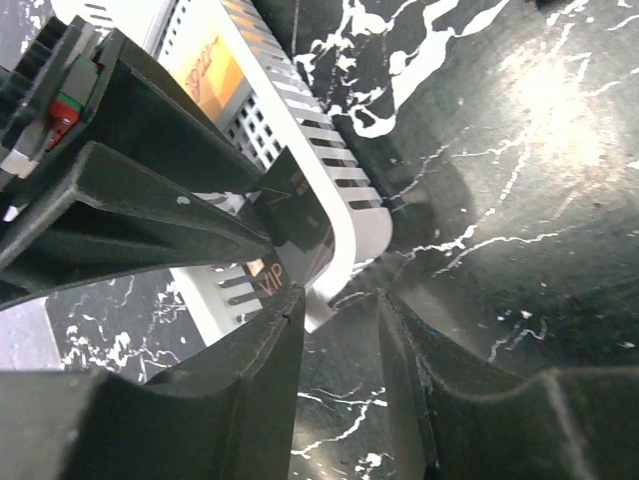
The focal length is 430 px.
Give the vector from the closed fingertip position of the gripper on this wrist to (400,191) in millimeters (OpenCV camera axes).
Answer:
(25, -38, 17)

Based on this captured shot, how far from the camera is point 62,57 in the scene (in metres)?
0.14

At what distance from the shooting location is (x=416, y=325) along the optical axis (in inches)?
4.07

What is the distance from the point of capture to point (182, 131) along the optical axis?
18.6 cm

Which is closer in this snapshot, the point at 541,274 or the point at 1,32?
the point at 541,274

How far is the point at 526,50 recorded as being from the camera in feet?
0.42

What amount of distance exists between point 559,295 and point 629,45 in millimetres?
73

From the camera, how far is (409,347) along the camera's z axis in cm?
8.9

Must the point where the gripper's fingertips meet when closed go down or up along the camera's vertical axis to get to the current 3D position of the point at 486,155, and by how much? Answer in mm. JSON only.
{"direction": "up", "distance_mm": 47}

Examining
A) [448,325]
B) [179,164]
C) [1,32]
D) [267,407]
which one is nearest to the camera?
[267,407]

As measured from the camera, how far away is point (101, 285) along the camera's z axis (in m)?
0.39

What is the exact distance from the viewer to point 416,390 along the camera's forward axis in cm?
6.7

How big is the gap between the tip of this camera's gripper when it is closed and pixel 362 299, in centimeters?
4.0

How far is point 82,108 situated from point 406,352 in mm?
125

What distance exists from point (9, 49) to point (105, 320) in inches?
12.66

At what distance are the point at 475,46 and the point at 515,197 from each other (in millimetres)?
52

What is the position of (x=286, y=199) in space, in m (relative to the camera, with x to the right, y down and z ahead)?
(-0.015, -0.018, 0.196)

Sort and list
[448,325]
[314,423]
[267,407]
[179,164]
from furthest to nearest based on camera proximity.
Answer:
[314,423] → [179,164] → [448,325] → [267,407]

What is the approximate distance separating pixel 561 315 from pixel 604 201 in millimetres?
37

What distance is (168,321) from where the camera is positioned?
0.31 meters

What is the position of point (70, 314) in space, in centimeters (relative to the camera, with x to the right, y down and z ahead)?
(-25.8, 7.7, 46.1)

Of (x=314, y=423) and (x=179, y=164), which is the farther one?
(x=314, y=423)

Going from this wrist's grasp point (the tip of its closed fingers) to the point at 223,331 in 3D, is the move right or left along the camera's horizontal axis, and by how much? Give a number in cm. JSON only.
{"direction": "left", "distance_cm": 5.0}

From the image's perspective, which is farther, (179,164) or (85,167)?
(179,164)

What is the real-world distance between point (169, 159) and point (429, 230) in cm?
11.8

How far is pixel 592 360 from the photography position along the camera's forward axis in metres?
0.13

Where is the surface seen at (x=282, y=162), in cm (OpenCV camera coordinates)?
(-1.6, -3.5, 19.6)
